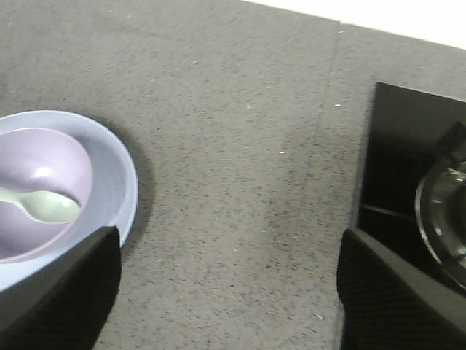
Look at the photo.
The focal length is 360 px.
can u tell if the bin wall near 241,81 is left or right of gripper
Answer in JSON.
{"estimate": null}
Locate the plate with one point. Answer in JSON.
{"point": [119, 179]}
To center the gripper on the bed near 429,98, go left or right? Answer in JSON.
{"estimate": null}
